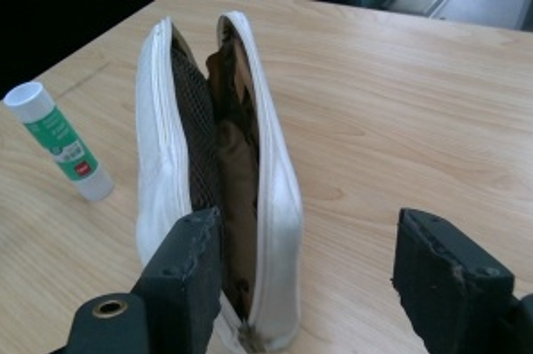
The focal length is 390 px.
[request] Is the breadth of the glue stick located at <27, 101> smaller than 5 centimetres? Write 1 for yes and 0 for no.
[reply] 1
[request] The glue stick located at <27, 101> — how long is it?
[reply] 9.5 centimetres
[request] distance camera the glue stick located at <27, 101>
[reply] 24.3 centimetres
